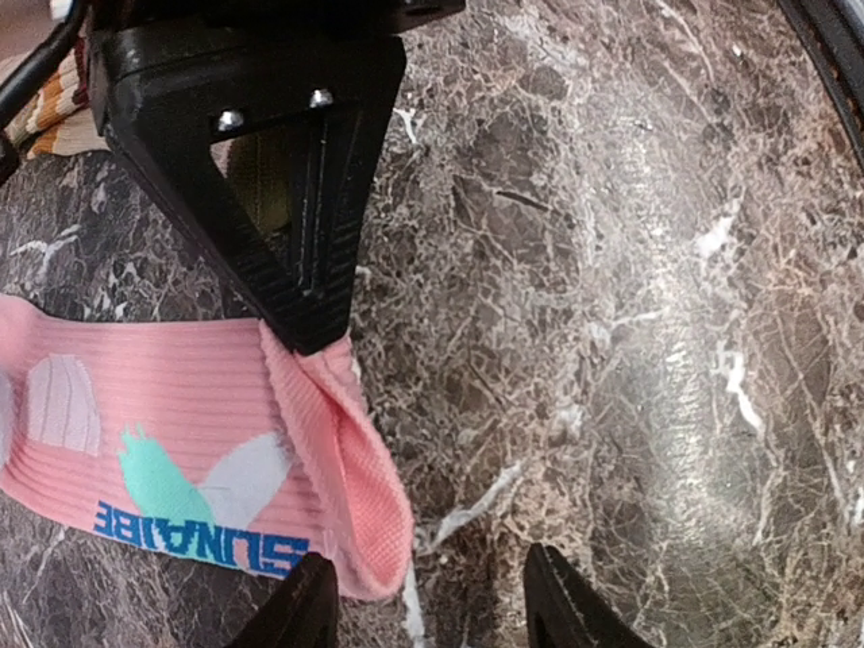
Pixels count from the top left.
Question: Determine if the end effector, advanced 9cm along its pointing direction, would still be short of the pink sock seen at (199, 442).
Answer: no

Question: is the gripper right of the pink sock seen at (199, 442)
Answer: yes

